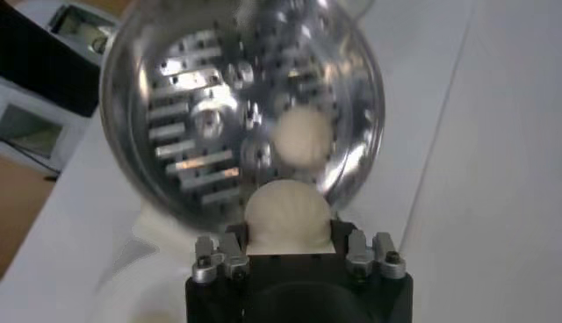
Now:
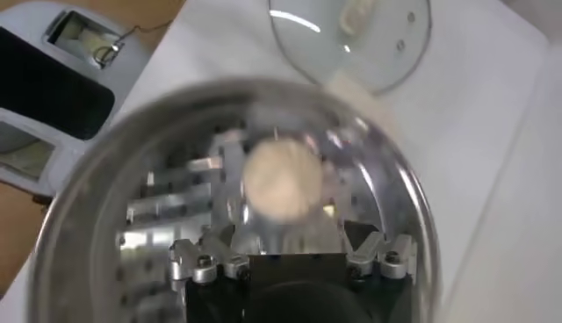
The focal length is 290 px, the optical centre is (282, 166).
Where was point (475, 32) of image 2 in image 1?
out of view
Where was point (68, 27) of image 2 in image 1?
[66, 22]
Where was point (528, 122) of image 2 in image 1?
[469, 49]
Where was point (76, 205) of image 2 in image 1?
[122, 59]
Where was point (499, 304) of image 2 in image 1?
[460, 197]
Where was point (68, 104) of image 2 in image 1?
[74, 83]
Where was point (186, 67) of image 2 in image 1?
hidden
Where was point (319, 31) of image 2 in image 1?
out of view
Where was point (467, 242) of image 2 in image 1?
[429, 147]
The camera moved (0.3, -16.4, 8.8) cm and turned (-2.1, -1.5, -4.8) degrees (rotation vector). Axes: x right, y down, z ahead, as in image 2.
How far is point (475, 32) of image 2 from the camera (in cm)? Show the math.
Same point in image 1: out of view, so can't triangulate
Depth by eye ≈ 50.9 cm
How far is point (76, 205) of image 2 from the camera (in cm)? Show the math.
Same point in image 1: (122, 59)
Lens distortion: small
Without the rotation = (122, 59) rotated by (2.1, 1.5, 4.8) degrees = (139, 36)
Disparity in y = 36 - 205 = -169 px
Pixels from centre = 36 - 166 = -130 px
Depth = (focal length · move down - pixels from centre · move ahead) / disparity = (290 · (-16.4) - (-130) · 8.8) / (-169) = (-4756 - (-1144)) / (-169) = -3612 / (-169) = 21.4 cm
